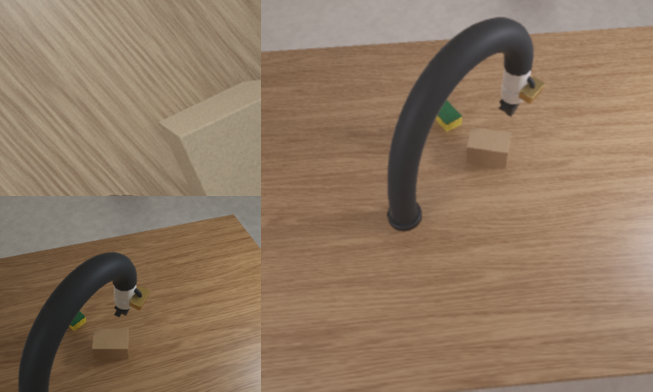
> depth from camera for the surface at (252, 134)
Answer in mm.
132
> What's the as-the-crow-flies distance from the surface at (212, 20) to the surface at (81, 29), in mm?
102
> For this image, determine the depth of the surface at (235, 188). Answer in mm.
132
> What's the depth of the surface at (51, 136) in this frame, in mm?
199
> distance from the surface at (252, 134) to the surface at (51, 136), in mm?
145
